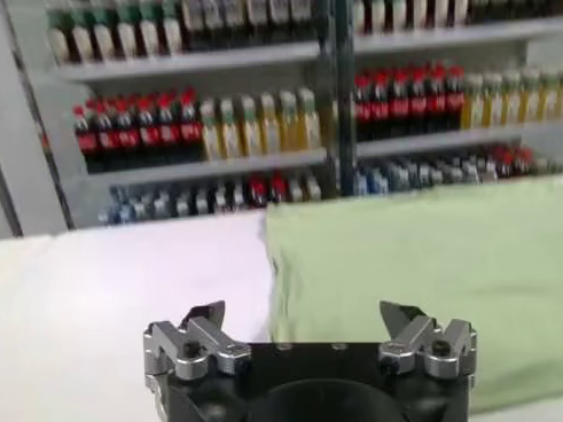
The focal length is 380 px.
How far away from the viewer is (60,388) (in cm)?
34.6

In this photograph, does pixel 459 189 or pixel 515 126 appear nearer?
pixel 459 189

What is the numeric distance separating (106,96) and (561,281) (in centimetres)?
161.3

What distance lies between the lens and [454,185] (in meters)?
1.469

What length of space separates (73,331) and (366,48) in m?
1.247

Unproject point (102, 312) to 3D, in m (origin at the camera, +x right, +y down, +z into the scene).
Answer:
(-0.213, 0.120, 0.445)

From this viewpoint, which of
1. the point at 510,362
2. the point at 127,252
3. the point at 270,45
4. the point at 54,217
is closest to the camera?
the point at 510,362

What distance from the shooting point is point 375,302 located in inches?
16.59

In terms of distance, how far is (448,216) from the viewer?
1.979 feet

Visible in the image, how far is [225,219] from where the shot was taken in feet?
2.190

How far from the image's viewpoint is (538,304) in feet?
1.275

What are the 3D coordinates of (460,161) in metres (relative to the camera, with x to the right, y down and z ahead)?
(0.750, -0.209, 1.584)

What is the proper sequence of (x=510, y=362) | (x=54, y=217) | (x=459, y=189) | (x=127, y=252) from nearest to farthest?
(x=510, y=362)
(x=127, y=252)
(x=459, y=189)
(x=54, y=217)

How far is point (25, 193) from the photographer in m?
1.941

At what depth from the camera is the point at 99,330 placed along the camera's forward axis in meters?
0.415

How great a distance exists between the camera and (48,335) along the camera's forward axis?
41.4cm

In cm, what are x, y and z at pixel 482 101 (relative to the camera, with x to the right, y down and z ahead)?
(73.8, -40.2, 138.9)

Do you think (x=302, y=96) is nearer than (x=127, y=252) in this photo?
No

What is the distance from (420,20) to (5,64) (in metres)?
1.789

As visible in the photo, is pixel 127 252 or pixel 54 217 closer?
pixel 127 252

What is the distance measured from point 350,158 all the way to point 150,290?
96.4 cm

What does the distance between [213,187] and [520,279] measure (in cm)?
129.0

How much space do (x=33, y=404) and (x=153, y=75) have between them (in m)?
1.413
